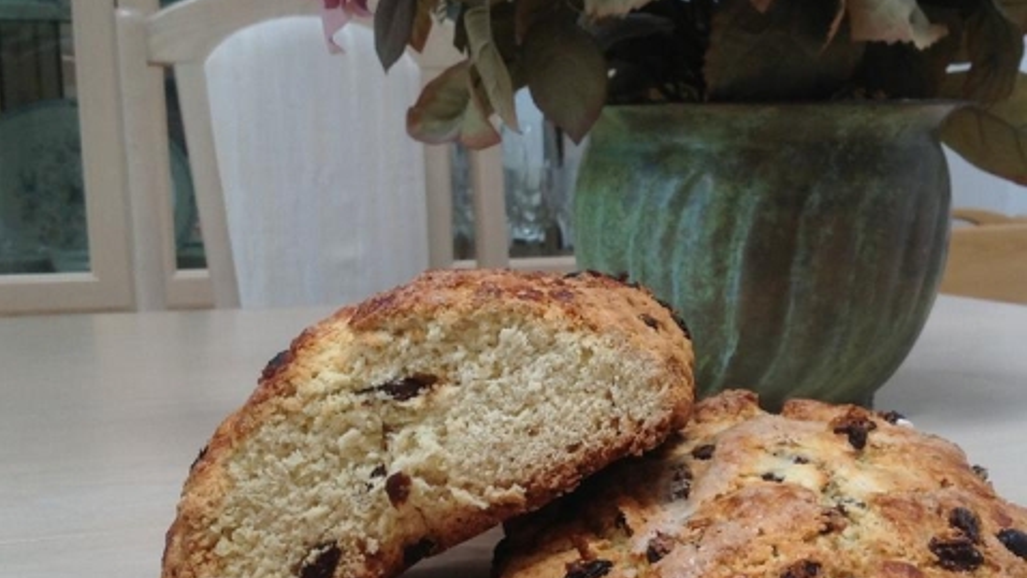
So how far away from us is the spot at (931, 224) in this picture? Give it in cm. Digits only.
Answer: 111.9
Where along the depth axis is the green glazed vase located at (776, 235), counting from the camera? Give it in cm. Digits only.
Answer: 109.4
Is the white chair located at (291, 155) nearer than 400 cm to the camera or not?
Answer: yep
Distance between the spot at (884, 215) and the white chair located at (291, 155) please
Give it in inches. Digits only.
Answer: 41.4
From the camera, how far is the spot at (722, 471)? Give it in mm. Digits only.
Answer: 801
